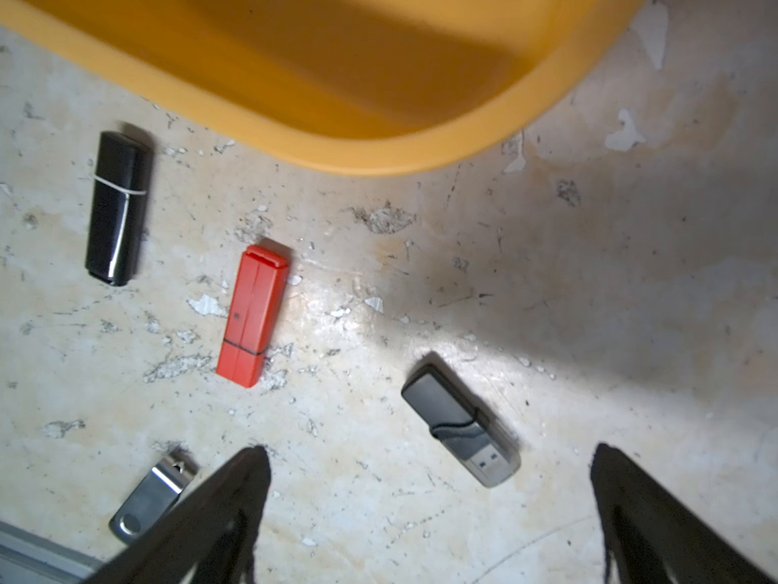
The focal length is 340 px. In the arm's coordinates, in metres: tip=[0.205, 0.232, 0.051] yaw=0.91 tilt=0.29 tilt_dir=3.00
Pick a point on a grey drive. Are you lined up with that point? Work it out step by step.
Grey drive: at (461, 424)
Spot straight below the gripper: (430, 395)
Gap right in the picture ≈ 0.012 m
Gap up in the picture ≈ -0.011 m
Picture right, in the arm's axes = (cos(yaw), sin(yaw)) = (cos(0.91), sin(0.91)) = (0.614, 0.790)
Picture up, in the arm's axes = (-sin(yaw), cos(yaw)) = (-0.790, 0.614)
Move = gap right × picture right + gap up × picture up = 0.012 × (0.614, 0.790) + (-0.011) × (-0.790, 0.614) = (0.016, 0.003) m
New position = tip + move = (0.205, 0.232) + (0.016, 0.003) = (0.221, 0.235) m
Distance to move = √(0.016² + 0.003²) = 0.016 m
Lined up (within 0.02 m)? 0.016 < 0.02, so yes
